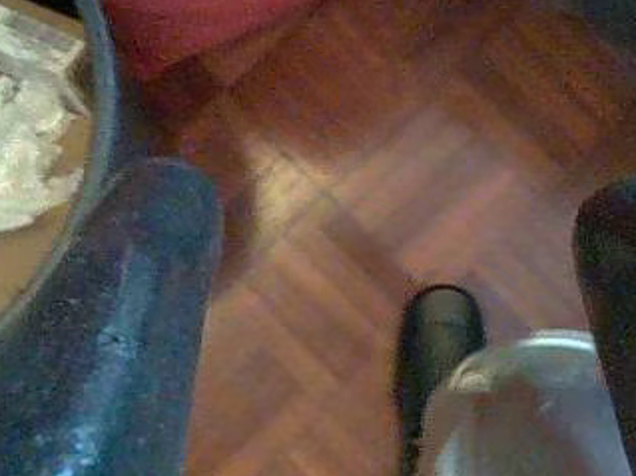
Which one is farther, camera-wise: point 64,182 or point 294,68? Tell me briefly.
Farther: point 294,68
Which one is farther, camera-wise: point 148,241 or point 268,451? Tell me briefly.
Farther: point 268,451
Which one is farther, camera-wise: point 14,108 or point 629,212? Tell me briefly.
Farther: point 14,108
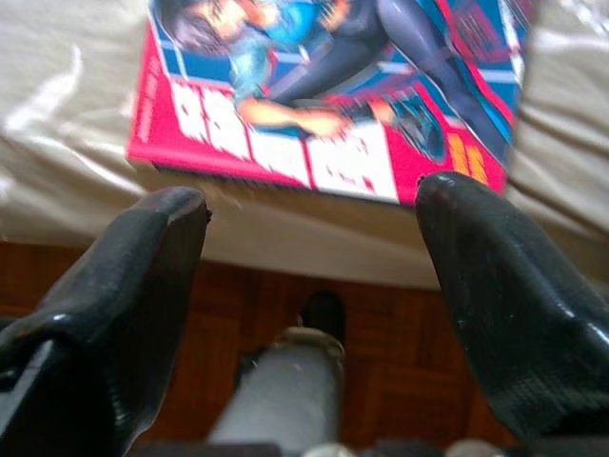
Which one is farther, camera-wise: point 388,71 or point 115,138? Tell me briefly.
Farther: point 115,138
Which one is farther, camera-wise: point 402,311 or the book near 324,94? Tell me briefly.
Farther: point 402,311
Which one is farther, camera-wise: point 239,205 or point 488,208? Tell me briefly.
Farther: point 239,205
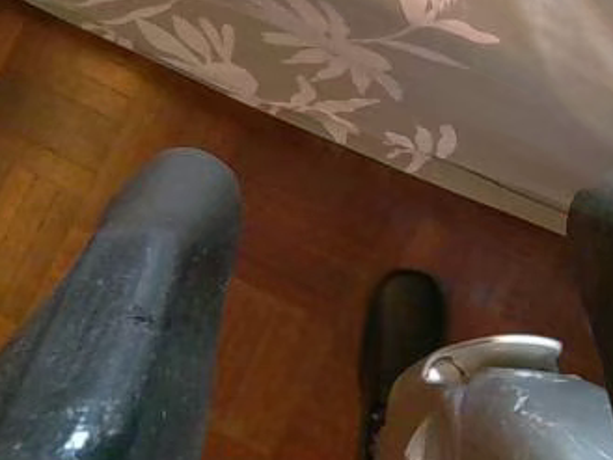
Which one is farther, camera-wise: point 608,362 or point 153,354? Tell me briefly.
Farther: point 608,362
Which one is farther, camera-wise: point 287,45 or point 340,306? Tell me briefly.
Farther: point 340,306
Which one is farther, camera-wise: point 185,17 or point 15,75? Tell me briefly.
Farther: point 15,75
